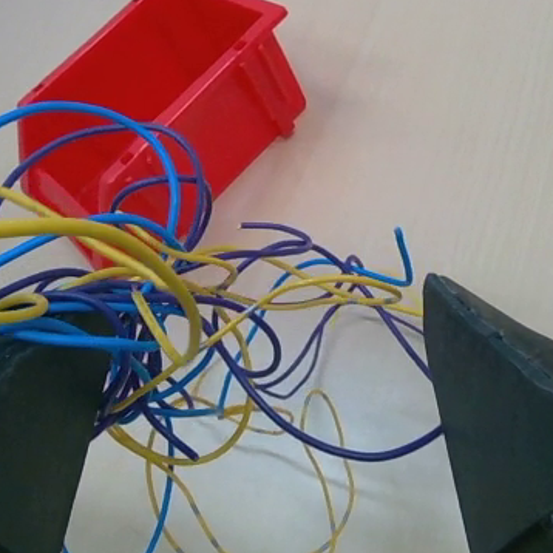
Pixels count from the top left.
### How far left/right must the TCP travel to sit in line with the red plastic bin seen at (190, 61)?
Left by 2.6 inches.

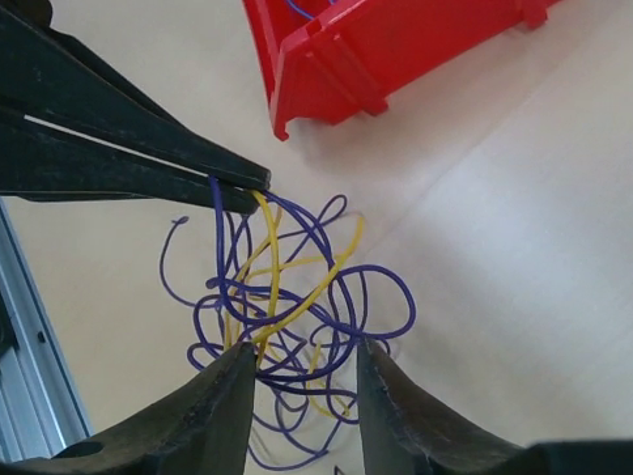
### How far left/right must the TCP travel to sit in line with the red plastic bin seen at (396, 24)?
Right by 1.6 inches.

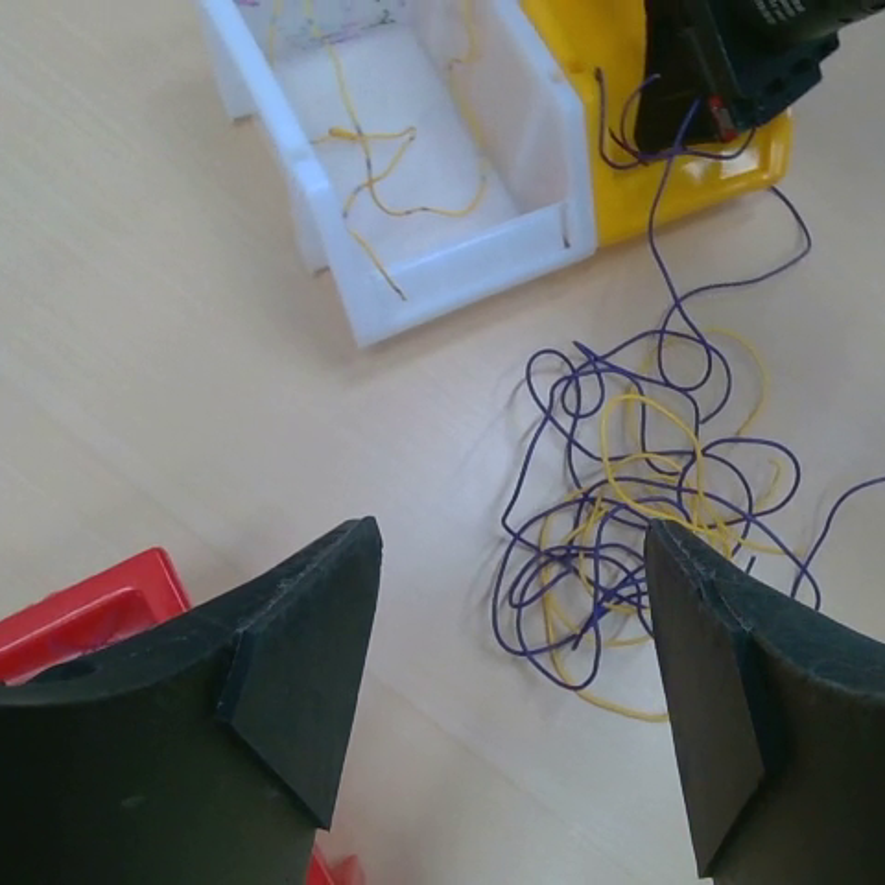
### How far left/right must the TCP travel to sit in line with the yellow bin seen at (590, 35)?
Right by 1.2 inches.

